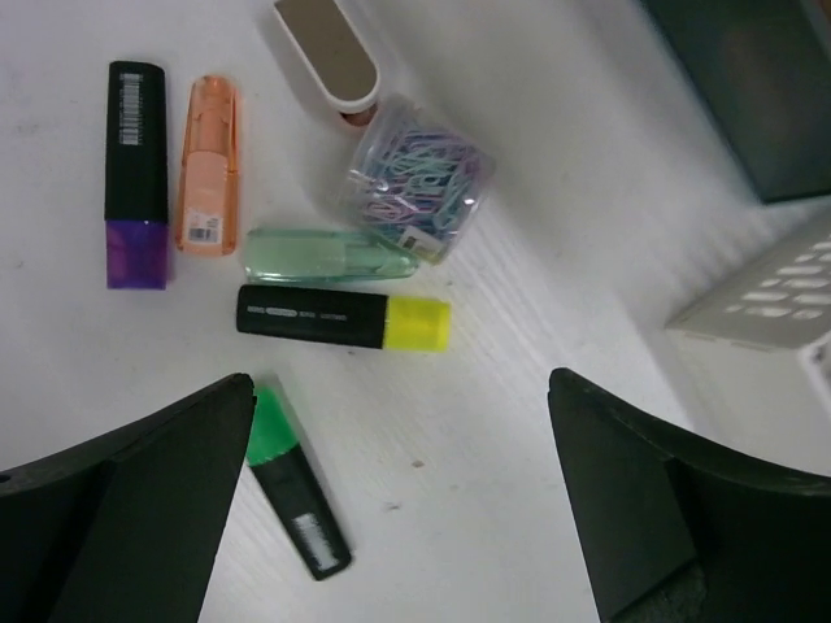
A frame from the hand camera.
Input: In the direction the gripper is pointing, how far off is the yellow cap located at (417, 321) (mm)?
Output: ~79mm
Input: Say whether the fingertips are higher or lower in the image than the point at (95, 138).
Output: lower
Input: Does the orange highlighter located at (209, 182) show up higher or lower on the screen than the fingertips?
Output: higher
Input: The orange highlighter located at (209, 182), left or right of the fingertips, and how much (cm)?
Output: left: 9.1cm
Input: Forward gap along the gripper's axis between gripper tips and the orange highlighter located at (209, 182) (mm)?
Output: ~120mm
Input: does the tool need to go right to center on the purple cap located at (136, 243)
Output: no
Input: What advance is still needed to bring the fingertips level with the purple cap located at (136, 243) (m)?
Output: ~0.096m
